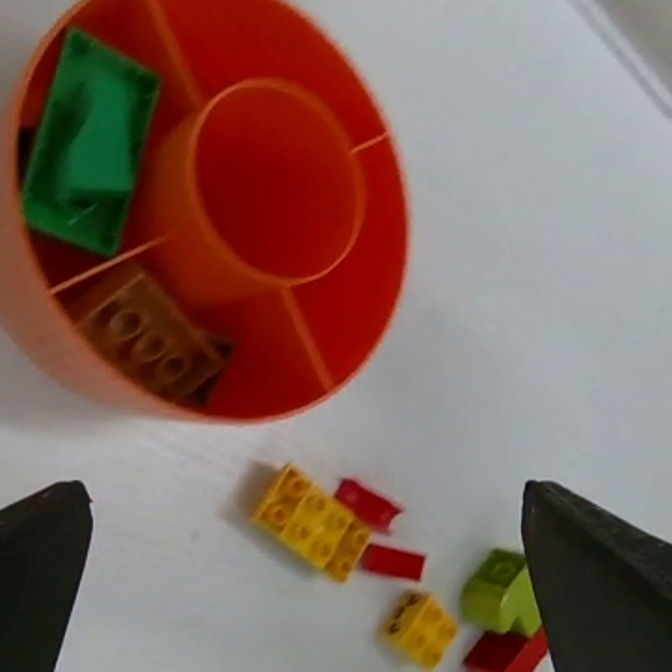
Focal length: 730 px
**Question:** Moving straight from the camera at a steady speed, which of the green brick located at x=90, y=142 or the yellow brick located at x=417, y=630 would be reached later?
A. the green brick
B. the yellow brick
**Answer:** B.

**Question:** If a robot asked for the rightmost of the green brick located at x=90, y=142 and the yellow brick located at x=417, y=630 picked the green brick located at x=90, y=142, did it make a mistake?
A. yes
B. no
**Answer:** A.

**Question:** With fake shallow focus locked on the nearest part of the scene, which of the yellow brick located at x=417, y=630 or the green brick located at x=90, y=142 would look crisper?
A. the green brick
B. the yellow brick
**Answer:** A.

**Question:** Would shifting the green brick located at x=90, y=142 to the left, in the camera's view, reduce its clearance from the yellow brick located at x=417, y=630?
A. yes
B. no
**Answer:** B.

